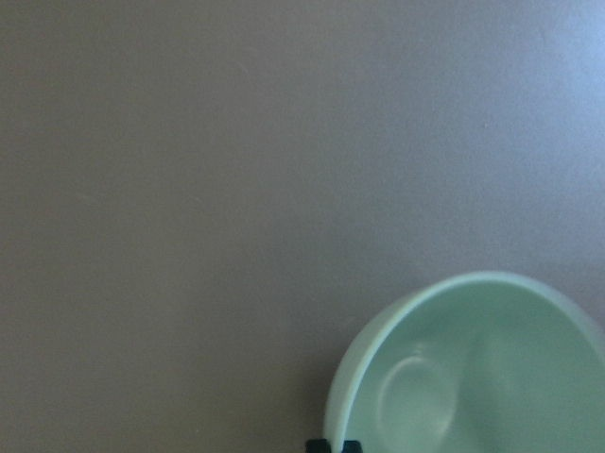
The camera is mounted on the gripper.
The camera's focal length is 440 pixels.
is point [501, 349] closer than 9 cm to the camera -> no
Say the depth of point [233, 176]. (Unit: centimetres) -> around 20.8 cm
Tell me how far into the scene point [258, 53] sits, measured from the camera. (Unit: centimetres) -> around 21.7 cm
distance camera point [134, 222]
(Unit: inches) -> around 7.5 in
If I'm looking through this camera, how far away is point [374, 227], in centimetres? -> around 23.2 cm
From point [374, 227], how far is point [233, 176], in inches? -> around 3.1 in
